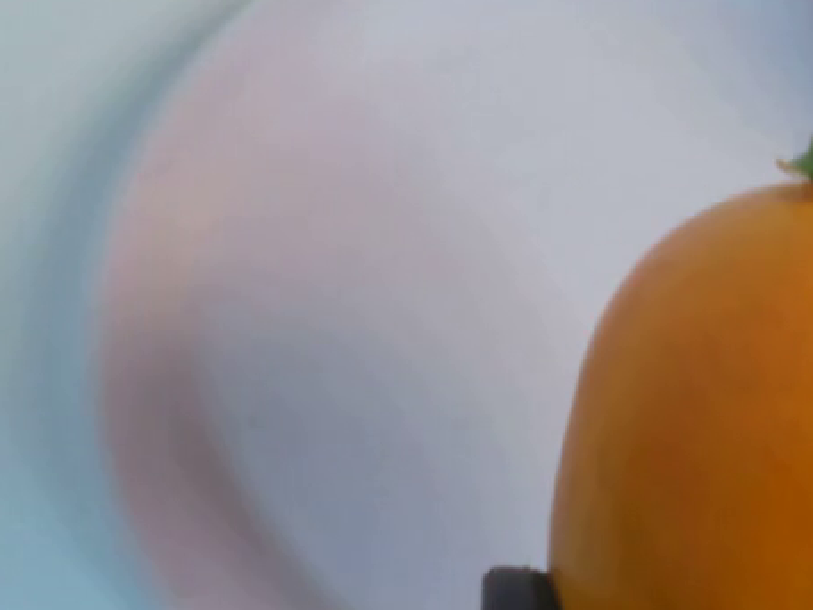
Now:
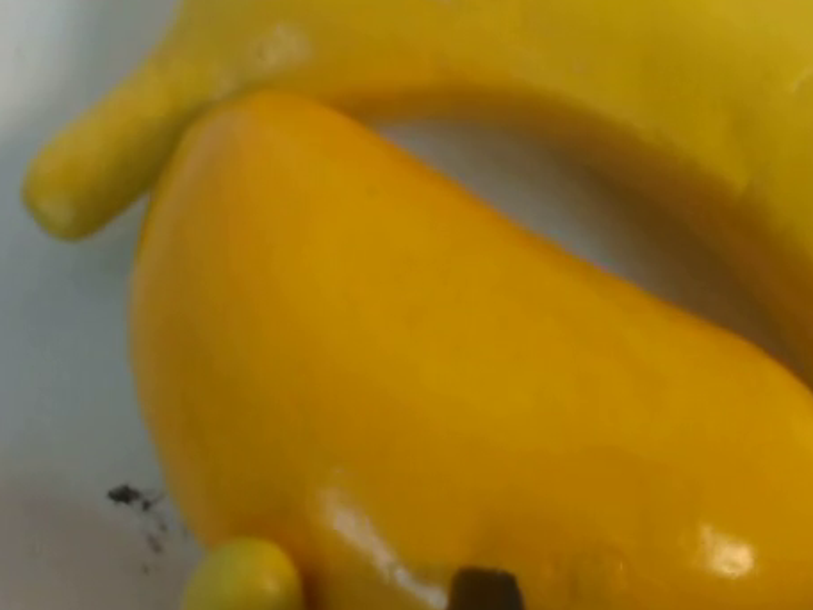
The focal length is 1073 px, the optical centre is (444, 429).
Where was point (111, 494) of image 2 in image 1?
out of view
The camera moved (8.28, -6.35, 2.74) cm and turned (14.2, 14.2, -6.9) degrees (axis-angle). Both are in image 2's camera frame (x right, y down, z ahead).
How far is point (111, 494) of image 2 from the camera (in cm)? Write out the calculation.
Match in image 1: out of view, so can't triangulate
Estimated depth ≈ 17.1 cm
